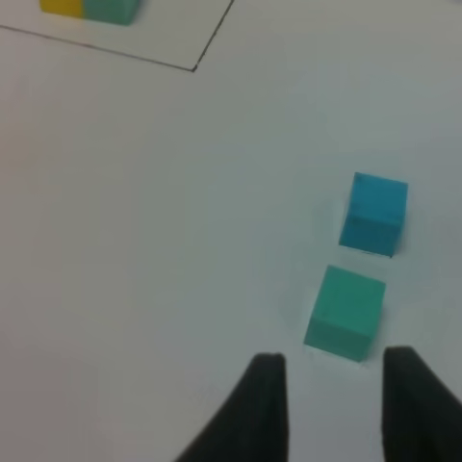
- Tell me the sideways offset of the teal cube at <345, 312> relative to the end effector. I need it in cm. Tell me briefly.
- About 2.0 centimeters right, I think.
- Is the blue cube at <375, 215> on the gripper's line, within 4 centimeters? Yes or no?
- no
